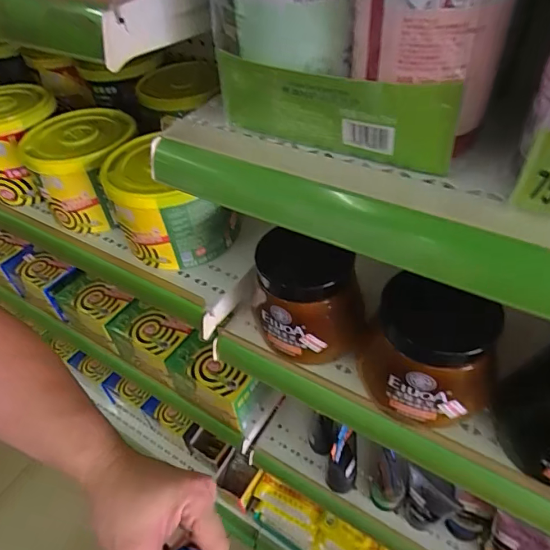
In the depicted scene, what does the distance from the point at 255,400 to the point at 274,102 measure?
534 millimetres

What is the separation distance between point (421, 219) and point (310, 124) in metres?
0.093

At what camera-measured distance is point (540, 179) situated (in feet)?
0.668

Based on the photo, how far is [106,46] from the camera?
25.4cm

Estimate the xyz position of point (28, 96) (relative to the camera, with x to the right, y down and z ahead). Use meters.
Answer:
(-0.327, -0.237, 0.575)

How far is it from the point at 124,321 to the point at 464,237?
61.7 centimetres

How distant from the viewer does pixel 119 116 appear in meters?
0.552

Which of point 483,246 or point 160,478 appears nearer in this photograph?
point 483,246

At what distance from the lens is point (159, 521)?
11.66 inches

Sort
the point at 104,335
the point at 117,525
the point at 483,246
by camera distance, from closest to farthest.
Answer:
the point at 483,246 < the point at 117,525 < the point at 104,335

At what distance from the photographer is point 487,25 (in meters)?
0.198

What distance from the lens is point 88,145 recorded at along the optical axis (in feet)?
1.690

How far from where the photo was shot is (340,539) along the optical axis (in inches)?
33.01

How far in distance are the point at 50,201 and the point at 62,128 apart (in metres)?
0.093

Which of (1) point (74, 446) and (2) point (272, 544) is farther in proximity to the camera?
(2) point (272, 544)

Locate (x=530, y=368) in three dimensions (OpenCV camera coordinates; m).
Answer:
(0.201, 0.074, 0.342)

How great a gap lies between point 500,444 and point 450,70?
312 mm

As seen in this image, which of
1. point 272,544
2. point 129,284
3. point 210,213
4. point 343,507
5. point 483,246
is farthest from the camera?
point 272,544

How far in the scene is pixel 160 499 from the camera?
30.2 centimetres

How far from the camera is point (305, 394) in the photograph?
0.438m

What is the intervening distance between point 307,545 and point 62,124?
2.860ft

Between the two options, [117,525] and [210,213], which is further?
[210,213]

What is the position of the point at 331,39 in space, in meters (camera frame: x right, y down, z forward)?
(0.031, -0.131, 0.241)
